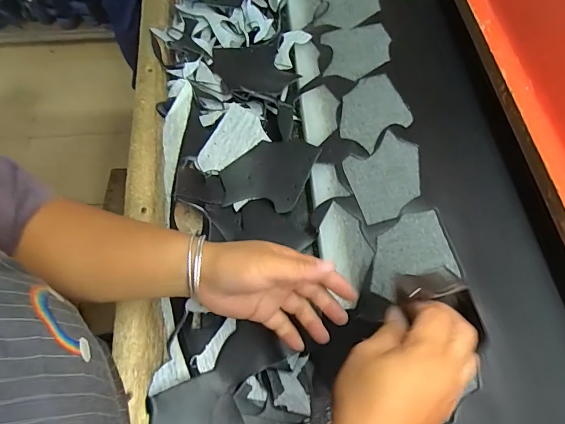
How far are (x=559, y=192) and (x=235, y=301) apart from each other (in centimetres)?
36.9

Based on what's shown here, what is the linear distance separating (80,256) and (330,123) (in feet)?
1.182

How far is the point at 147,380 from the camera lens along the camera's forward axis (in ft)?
1.275

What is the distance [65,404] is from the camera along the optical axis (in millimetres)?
226

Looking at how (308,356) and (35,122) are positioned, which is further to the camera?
(35,122)

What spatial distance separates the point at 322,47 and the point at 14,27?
1.564m

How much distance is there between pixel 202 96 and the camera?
1.797 ft

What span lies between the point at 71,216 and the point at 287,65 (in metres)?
0.417

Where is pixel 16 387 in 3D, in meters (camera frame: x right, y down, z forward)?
(-0.138, 0.091, 0.204)

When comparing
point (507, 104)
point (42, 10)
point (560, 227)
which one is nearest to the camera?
point (560, 227)

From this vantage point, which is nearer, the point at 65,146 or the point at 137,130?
the point at 137,130

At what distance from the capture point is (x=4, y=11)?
1558 mm

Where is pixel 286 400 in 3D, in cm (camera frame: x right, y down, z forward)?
(0.5, 20.2, 41.4)

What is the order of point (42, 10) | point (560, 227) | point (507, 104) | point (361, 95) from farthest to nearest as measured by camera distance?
point (42, 10) → point (361, 95) → point (507, 104) → point (560, 227)

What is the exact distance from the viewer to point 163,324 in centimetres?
43.5

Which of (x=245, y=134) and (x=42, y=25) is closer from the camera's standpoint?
(x=245, y=134)

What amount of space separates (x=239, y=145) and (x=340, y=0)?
348 mm

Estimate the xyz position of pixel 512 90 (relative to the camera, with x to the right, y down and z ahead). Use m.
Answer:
(0.297, -0.157, 0.495)

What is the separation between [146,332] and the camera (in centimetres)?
41.3

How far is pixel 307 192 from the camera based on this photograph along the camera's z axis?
52.8cm

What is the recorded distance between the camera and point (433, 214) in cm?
48.4

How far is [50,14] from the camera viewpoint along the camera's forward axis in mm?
1556

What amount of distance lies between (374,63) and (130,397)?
54.6 cm
